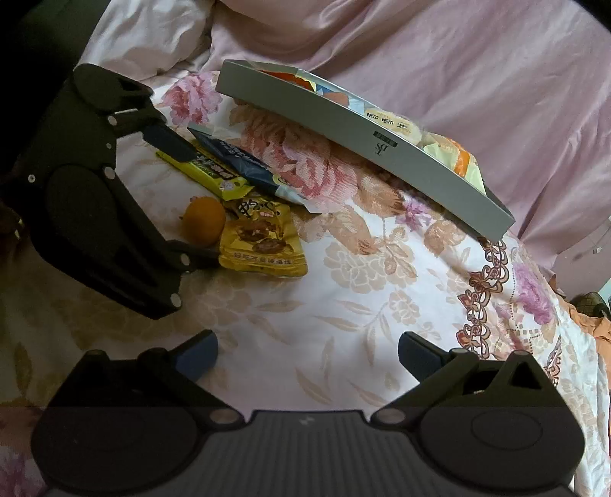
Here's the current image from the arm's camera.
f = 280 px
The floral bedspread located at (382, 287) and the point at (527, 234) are 54.7 cm apart.
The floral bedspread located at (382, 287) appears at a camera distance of 24.1 cm.
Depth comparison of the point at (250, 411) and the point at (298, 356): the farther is the point at (298, 356).
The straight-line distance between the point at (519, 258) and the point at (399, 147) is 22.5 cm.
